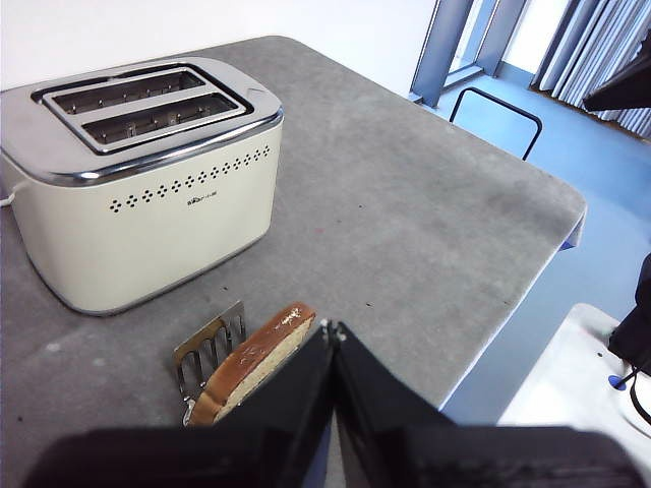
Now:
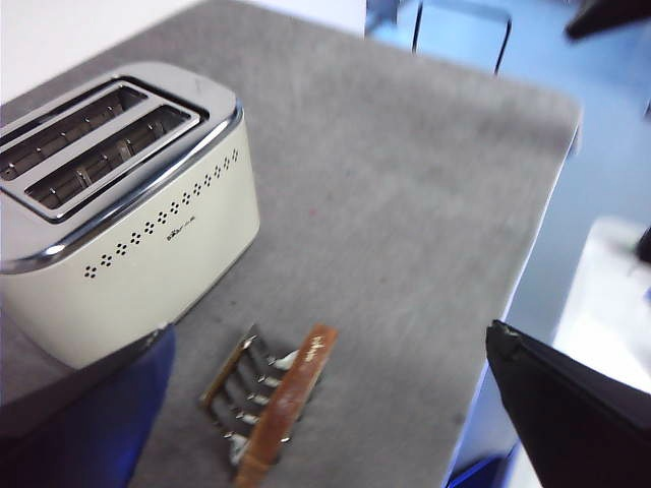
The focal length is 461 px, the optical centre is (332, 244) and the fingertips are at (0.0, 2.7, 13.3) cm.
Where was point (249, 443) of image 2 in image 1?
[208, 382]
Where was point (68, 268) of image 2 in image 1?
[98, 195]
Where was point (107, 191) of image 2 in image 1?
[149, 144]
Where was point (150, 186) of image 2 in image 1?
[186, 150]
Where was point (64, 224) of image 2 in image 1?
[106, 157]
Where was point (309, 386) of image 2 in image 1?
[278, 345]
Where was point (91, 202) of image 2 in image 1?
[133, 148]
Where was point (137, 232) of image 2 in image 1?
[165, 186]
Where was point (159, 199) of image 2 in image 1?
[191, 164]
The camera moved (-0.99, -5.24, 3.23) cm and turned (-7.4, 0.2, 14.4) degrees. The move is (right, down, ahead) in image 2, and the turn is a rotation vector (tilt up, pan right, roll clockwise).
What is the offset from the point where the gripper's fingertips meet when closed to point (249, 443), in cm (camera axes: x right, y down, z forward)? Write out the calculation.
In image 1: (208, 382)
Lens distortion: small
With the camera's turn undone = (208, 382) rotated by (7.4, -0.2, -14.4) degrees = (240, 345)
Disparity in y = 345 - 443 = -98 px
Pixels from centre = 345 - 244 = 101 px
Depth = (focal length * move down - pixels from centre * move ahead) / disparity = (461 * (-5.24) - 101 * 3.23) / (-98) = (-2415.64 - 326.23) / (-98) = -2741.87 / (-98) = 28.0 cm
Right of the camera = (x - centre x) * depth / focal length = (249 - 332) * 28.0 / 461 = -5.0 cm
Down from the camera = (y - centre y) * depth / focal length = (443 - 244) * 28.0 / 461 = 12.1 cm
Offset = (right, down, depth) - fingertips = (-5.0, 12.1, 28.0) - (0.0, 2.7, 13.3) = (-5.0, 9.4, 14.7) cm
Between the fingers? no
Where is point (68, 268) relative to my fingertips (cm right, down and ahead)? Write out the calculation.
In image 1: (98, 195)
Lens distortion: small
With the camera's turn undone = (98, 195) rotated by (7.4, -0.2, -14.4) degrees = (80, 196)
Disparity in y = 196 - 268 = -72 px
Pixels from centre = 196 - 244 = -48 px
Depth = (focal length * move down - pixels from centre * move ahead) / disparity = (461 * (-5.24) - (-48) * 3.23) / (-72) = (-2415.64 - (-155.04)) / (-72) = -2260.6 / (-72) = 31.4 cm
Right of the camera = (x - centre x) * depth / focal length = (68 - 332) * 31.4 / 461 = -18.0 cm
Down from the camera = (y - centre y) * depth / focal length = (268 - 244) * 31.4 / 461 = 1.6 cm
Offset = (right, down, depth) - fingertips = (-18.0, 1.6, 31.4) - (0.0, 2.7, 13.3) = (-18.0, -1.1, 18.1) cm
Between the fingers? no
